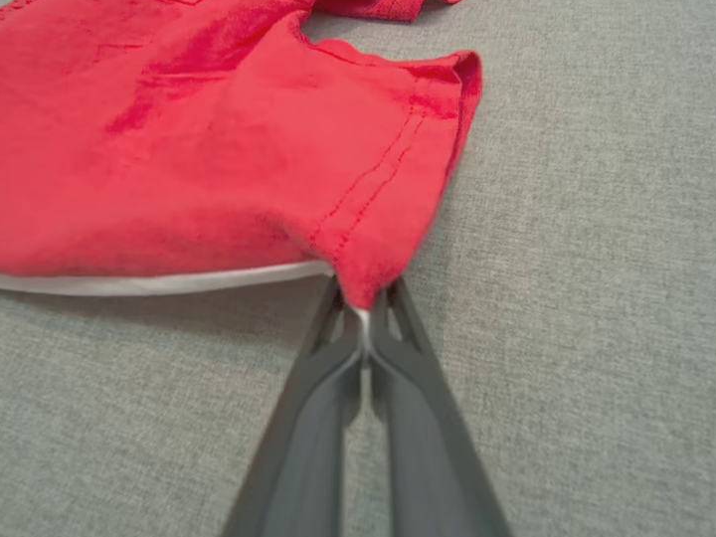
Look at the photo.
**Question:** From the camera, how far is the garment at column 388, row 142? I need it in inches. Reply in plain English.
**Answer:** The garment at column 388, row 142 is at a depth of 5.7 in.

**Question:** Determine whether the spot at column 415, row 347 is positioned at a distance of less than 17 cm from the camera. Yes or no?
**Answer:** Yes

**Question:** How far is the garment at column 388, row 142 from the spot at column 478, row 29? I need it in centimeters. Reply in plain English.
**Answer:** In the real scene, the garment at column 388, row 142 and the spot at column 478, row 29 are separated by 11.3 cm, point to point.

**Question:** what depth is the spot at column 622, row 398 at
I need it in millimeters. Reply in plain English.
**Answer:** From where the picture was taken, the spot at column 622, row 398 is about 118 mm away.

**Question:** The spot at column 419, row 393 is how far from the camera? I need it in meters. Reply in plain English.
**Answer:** The depth of the spot at column 419, row 393 is 0.069 m.

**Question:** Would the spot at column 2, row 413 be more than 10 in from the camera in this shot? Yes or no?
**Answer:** No

